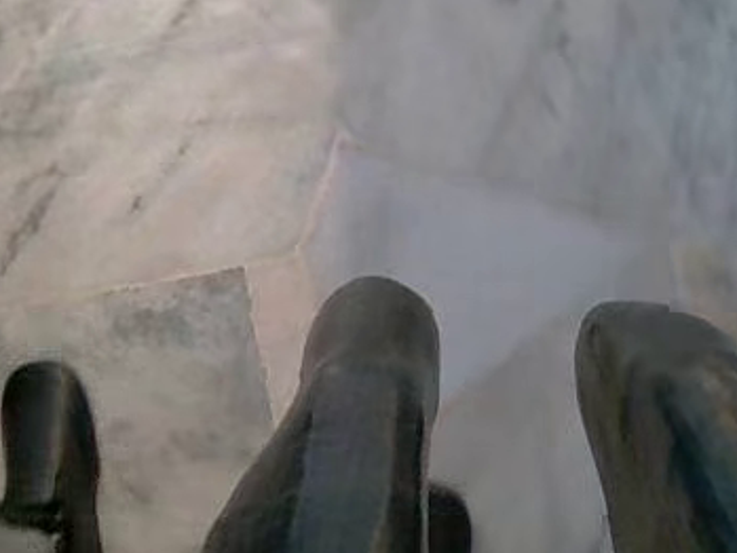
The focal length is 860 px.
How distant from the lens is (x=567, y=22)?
0.638 metres

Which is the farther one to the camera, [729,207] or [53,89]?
[53,89]

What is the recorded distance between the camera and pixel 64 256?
26.91 inches

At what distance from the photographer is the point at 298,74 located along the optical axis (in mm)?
662

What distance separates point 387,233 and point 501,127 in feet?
0.388

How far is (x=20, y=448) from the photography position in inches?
25.94

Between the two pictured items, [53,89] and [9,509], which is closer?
[9,509]

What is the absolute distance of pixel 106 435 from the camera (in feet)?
2.220

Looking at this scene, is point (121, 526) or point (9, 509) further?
point (121, 526)

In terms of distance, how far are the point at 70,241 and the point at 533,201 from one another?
36.5cm

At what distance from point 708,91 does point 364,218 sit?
276 mm

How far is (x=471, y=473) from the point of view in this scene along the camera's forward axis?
64.3cm

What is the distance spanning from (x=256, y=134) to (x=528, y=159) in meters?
0.211

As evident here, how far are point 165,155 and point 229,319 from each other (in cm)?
13.9

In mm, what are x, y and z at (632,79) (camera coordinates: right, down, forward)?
(199, -148, 632)

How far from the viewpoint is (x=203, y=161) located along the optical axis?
0.671 m

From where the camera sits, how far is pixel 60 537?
2.112 feet

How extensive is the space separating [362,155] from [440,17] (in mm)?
121

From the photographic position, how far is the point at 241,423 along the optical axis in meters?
0.663

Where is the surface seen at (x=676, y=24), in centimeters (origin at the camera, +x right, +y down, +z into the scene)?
(23.2, -18.9, 62.8)

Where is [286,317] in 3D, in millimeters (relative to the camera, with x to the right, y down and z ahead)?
(-63, 32, 661)
